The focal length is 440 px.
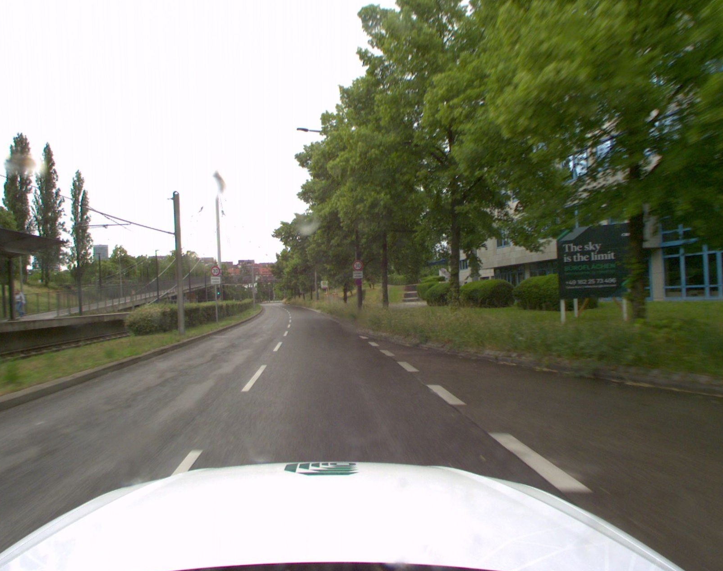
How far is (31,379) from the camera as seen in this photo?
7.21m

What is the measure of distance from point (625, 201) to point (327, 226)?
14.1 m

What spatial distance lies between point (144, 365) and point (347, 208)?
306 inches

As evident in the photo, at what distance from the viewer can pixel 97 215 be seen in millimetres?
16042

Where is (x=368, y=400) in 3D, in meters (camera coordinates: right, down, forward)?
(0.08, 1.77, 6.85)

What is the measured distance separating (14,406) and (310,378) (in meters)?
4.96

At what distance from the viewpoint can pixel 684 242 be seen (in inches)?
405

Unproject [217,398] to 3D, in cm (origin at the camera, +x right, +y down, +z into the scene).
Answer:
(-237, 181, 684)

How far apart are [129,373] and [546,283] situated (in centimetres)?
2331

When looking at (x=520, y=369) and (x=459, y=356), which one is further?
(x=459, y=356)

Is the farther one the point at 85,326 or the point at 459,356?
the point at 85,326

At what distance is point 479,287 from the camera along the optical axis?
33.3 metres

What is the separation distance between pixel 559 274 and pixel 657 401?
1353cm

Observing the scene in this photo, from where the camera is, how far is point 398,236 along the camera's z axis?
26.3m

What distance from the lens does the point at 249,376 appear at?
8.95 meters

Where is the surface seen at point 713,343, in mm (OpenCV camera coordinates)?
(5919, 979, 8152)

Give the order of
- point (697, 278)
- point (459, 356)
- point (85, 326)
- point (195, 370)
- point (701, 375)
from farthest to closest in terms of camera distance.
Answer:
point (697, 278)
point (85, 326)
point (459, 356)
point (195, 370)
point (701, 375)

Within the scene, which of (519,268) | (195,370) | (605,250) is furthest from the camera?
(519,268)

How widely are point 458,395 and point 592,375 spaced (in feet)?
11.2

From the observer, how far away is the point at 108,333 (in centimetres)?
2329

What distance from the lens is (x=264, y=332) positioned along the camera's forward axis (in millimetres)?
21823

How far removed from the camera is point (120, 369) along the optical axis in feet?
31.1
